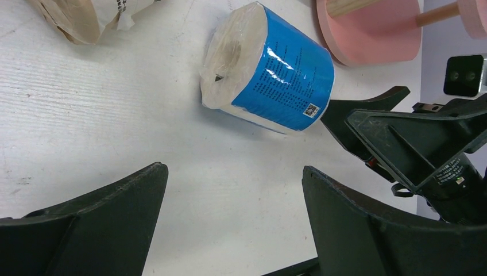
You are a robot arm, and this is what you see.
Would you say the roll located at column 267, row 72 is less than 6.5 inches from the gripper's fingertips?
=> yes
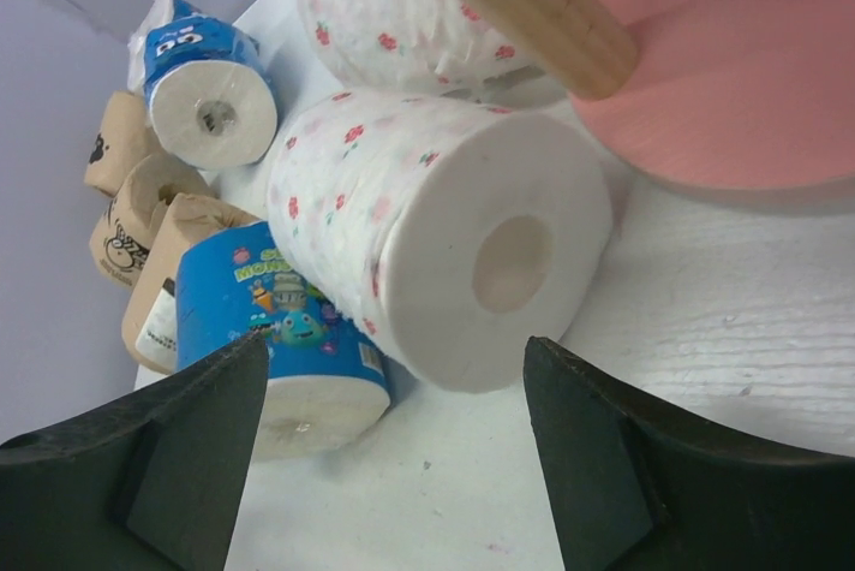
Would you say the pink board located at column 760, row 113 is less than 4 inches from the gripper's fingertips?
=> no
